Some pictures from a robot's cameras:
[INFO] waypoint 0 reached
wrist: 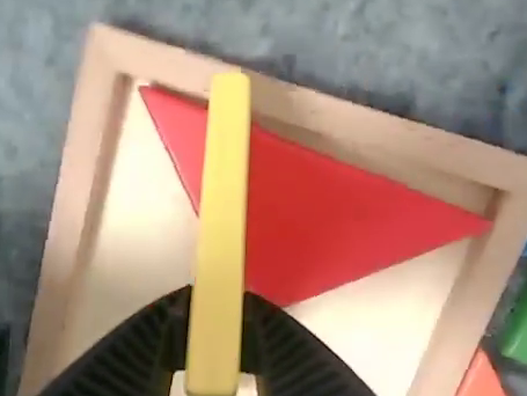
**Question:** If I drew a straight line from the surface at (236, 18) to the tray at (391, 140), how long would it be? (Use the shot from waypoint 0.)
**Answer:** 0.05 meters

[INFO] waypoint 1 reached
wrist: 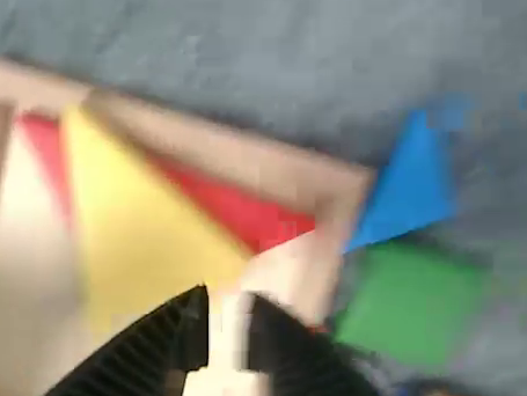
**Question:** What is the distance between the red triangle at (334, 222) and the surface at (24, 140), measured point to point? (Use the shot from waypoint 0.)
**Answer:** 0.09 meters

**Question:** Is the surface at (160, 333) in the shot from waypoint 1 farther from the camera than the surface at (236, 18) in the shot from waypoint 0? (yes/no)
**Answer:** no

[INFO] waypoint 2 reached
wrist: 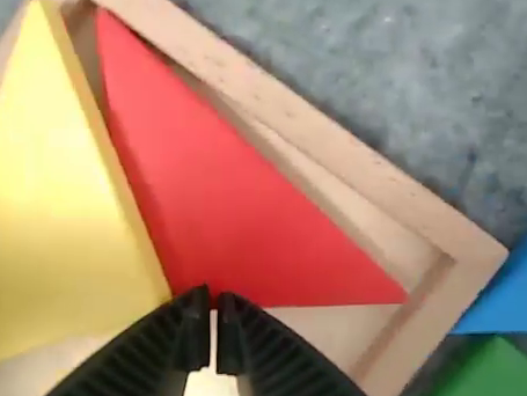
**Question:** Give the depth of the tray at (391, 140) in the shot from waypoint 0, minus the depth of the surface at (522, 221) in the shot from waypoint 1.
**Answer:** -0.03 meters

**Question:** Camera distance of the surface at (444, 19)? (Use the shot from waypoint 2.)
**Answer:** 0.13 meters

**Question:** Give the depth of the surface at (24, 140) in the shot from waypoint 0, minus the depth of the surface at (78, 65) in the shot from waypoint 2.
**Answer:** 0.03 meters

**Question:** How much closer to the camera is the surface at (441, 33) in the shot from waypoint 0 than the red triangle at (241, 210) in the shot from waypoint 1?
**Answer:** 0.02 meters

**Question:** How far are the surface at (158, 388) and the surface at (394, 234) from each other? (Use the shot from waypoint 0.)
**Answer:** 0.07 meters

